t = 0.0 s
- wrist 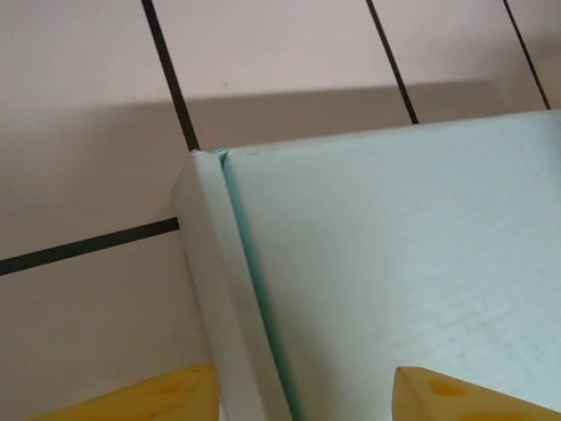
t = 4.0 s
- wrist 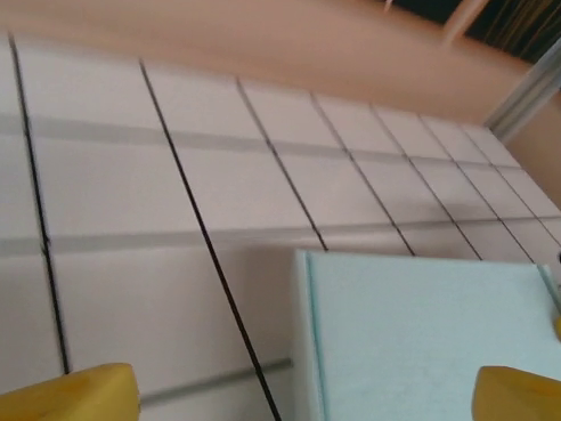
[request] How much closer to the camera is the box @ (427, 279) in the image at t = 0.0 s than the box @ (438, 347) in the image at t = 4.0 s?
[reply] 10.5 cm
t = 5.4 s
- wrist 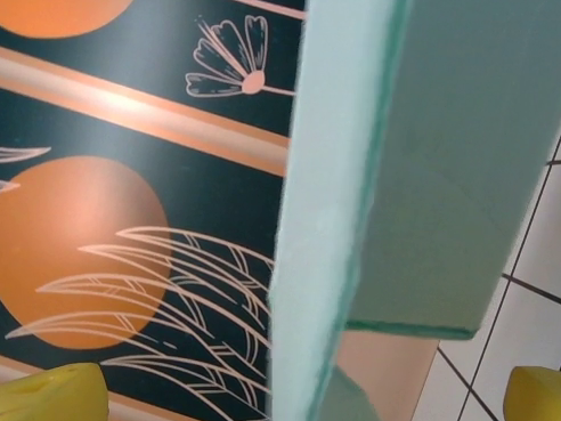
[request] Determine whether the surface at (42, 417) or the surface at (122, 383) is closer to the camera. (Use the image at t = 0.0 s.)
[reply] the surface at (42, 417)
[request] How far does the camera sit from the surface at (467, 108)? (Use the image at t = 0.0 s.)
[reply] about 21.3 cm
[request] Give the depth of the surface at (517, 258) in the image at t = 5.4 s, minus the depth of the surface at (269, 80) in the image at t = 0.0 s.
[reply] 19.5 cm
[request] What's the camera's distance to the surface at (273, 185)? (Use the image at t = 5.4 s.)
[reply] about 51.3 cm
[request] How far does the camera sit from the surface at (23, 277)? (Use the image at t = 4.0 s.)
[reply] about 23.9 cm
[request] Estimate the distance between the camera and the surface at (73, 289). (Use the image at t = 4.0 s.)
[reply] about 24.8 cm
